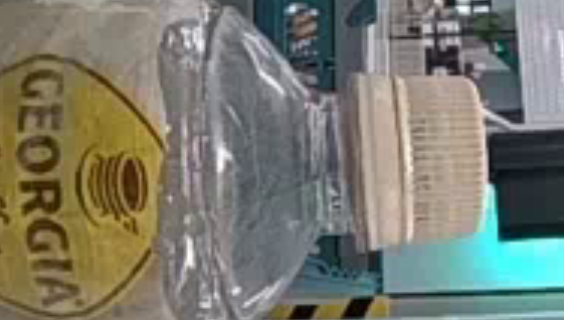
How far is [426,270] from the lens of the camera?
2302mm

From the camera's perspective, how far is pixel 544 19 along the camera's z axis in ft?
5.263

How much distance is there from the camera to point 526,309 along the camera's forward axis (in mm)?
2147

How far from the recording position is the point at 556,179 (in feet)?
4.933

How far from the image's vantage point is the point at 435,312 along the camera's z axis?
2246mm

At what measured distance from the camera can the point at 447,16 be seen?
9137mm

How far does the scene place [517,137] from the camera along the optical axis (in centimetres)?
154.6

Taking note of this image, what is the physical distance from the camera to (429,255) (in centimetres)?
231.5
